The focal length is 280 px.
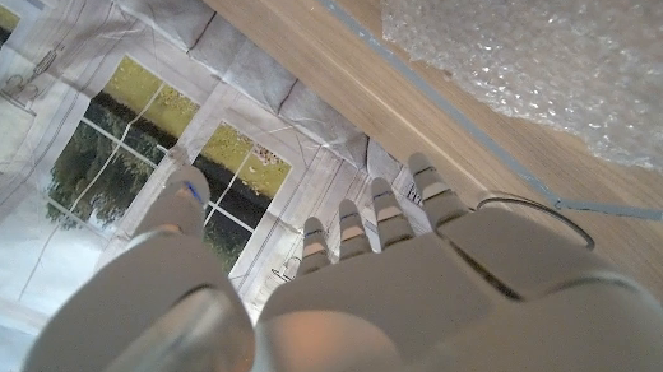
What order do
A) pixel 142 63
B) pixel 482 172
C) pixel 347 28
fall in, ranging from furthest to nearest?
pixel 142 63
pixel 482 172
pixel 347 28

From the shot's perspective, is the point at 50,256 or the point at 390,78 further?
the point at 50,256

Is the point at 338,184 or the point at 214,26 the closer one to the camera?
the point at 214,26

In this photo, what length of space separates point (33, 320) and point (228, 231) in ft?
0.979

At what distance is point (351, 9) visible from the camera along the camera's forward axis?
0.194 m

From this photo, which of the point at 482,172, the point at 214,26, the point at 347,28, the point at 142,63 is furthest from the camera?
the point at 142,63

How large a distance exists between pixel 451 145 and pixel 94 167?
1.690 ft

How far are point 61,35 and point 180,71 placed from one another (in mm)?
187

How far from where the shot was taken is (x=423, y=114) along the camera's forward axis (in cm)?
25.4

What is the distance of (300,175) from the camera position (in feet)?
1.734

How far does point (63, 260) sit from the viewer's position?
16.03 inches

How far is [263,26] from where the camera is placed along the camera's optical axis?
0.933ft

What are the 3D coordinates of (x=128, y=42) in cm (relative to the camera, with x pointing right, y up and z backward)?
(-34.7, 22.5, -46.5)

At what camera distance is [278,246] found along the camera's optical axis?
503 mm

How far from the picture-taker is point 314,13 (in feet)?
0.719

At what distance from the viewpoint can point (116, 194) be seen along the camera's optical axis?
436 mm

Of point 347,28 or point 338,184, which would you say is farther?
point 338,184

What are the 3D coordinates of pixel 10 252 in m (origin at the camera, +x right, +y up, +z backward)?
(-0.470, -0.090, -0.393)

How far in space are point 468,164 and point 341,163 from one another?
0.958ft

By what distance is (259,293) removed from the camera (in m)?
0.491

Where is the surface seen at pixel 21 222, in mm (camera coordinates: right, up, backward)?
(-462, -50, -399)

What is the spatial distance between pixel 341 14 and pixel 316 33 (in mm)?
43

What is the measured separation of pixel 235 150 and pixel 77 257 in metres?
0.279
